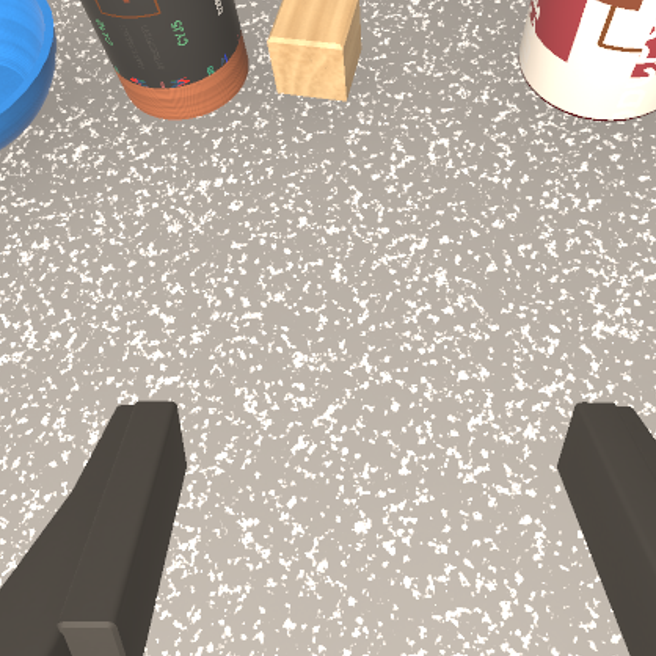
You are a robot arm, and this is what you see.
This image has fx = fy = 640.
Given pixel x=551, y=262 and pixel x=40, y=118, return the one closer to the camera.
pixel x=551, y=262
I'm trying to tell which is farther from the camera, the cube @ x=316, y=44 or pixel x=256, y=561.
cube @ x=316, y=44
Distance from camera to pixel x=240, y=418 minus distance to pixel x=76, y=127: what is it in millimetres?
-47
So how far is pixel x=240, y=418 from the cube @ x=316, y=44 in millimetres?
116
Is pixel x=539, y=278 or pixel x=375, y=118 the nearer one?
pixel x=539, y=278
